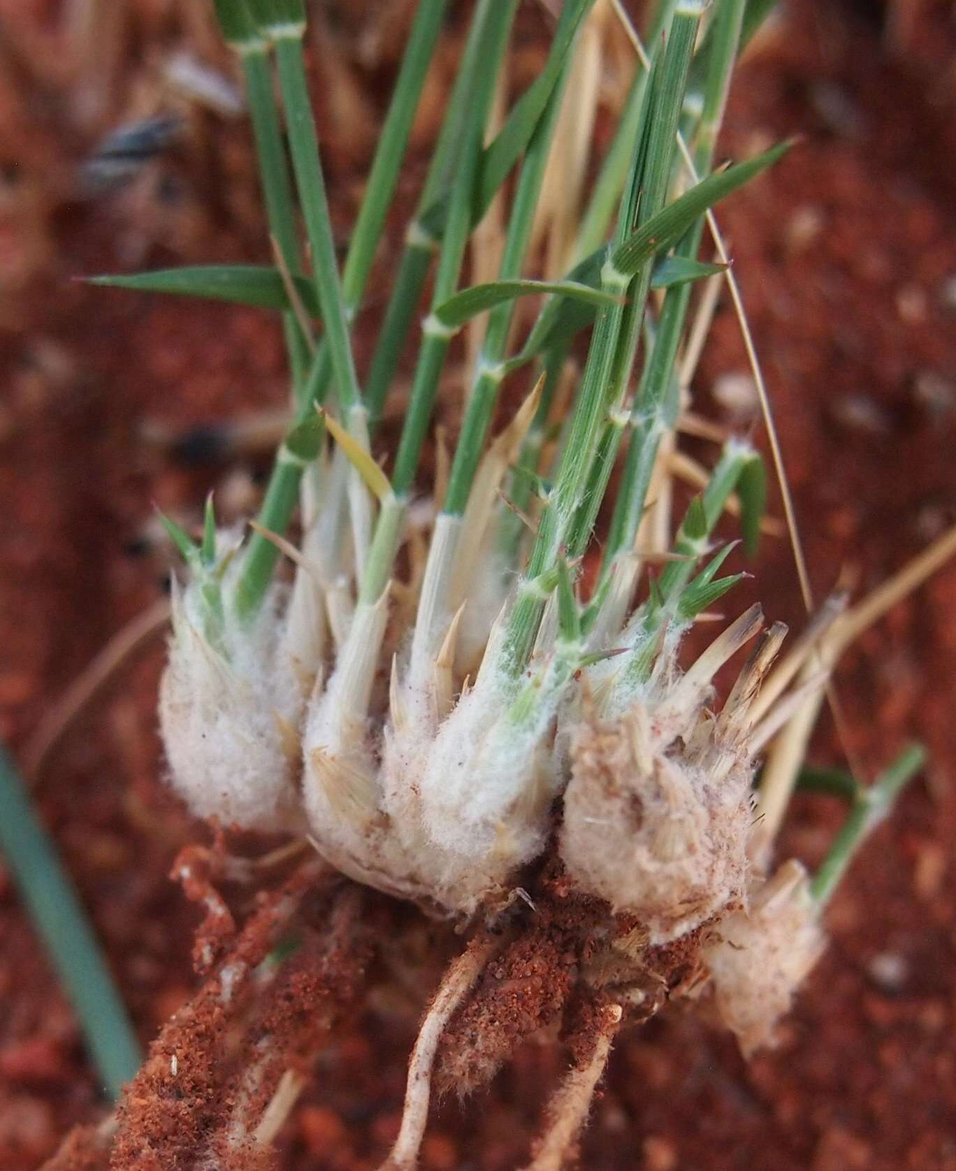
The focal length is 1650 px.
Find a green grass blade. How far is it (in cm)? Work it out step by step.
Pixel: (316, 207)
Opposite edges: (278, 0), (348, 411)
Size in pixels = √((348 - 278)² + (411 - 0)²) = 417 px
Real size ≈ 2.3 cm
Depth = focal length · real size / size in pixels = 1650 · 2.3 / 417 = 9.1 cm
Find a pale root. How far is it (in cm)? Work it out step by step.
Pixel: (232, 717)
Opposite edges: (197, 585), (251, 827)
Size in pixels = √((251 - 197)² + (827 - 585)²) = 248 px
Real size ≈ 1.4 cm
Depth = focal length · real size / size in pixels = 1650 · 1.4 / 248 = 9.3 cm
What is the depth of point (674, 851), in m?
0.083
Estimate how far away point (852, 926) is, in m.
0.124
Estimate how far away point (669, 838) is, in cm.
8.2
